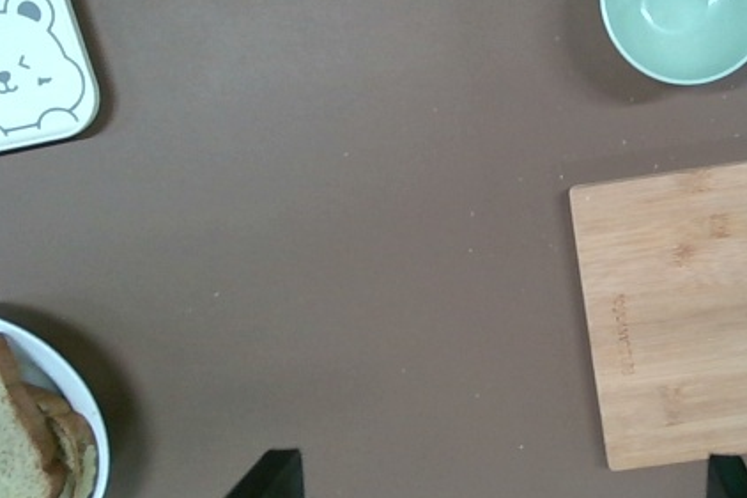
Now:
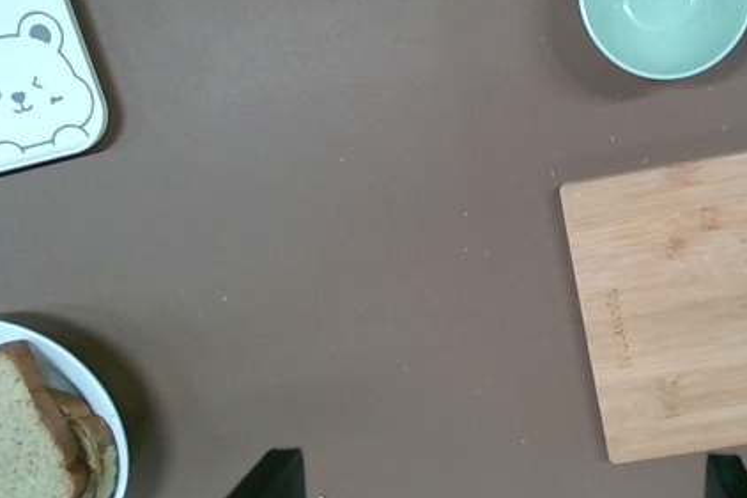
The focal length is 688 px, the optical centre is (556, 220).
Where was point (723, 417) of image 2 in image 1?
[724, 426]
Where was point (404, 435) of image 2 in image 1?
[399, 438]
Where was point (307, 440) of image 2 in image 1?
[301, 441]
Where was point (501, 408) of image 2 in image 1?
[500, 412]
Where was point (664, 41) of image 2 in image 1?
[681, 46]
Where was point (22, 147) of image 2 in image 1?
[4, 130]
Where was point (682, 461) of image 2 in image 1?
[681, 469]
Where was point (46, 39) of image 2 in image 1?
[36, 17]
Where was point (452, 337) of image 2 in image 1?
[452, 339]
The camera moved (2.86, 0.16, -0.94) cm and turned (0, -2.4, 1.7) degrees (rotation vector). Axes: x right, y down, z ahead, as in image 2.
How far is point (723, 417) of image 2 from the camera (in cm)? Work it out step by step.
In image 1: (724, 426)
Lens distortion: small
Without the rotation = (724, 426) rotated by (0, 2.4, -1.7) degrees = (761, 423)
Parallax in x = 761 - 723 = 38 px
Pixels from centre = 761 - 556 = 205 px
Depth = (focal length · move right - pixels from centre · move ahead) / parallax = (688 · 2.86 - 205 · (-0.94)) / 38 = (1967.68 - (-192.7)) / 38 = 2160.38 / 38 = 56.9 cm
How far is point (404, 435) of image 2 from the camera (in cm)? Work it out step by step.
In image 1: (399, 438)
Lens distortion: small
Without the rotation = (399, 438) rotated by (0, 2.4, -1.7) degrees = (436, 440)
Parallax in x = 436 - 404 = 32 px
Pixels from centre = 436 - 556 = -120 px
Depth = (focal length · move right - pixels from centre · move ahead) / parallax = (688 · 2.86 - (-120) · (-0.94)) / 32 = (1967.68 - 112.8) / 32 = 1854.88 / 32 = 58.0 cm
